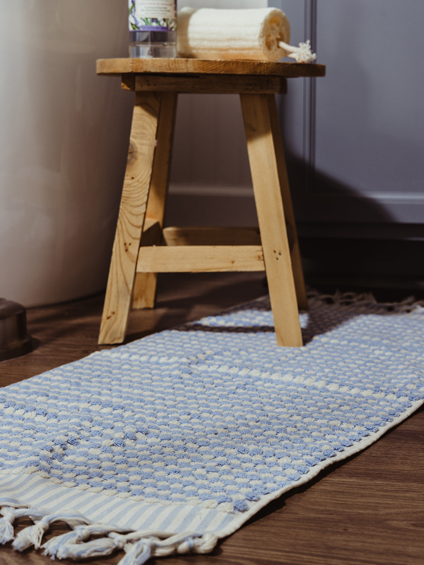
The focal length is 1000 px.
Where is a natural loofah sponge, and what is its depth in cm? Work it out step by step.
Location: (232, 33)
Edges: (178, 32), (289, 34)
Apparent span = √((289 − 178)² + (34 − 32)²) = 111 px
True span ≈ 14.8 cm
Distance from the camera = focal length × true span ÷ apparent span = 1000 × 14.8 ÷ 111 = 133.3 cm
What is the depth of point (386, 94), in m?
1.638
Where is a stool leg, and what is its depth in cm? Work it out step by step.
Location: (271, 218)
Edges: (252, 94), (289, 345)
Apparent span = √((289 − 252)² + (345 − 94)²) = 254 px
True span ≈ 34.4 cm
Distance from the camera = focal length × true span ÷ apparent span = 1000 × 34.4 ÷ 254 = 135.4 cm
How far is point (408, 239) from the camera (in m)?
1.669
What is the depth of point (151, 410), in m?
1.131
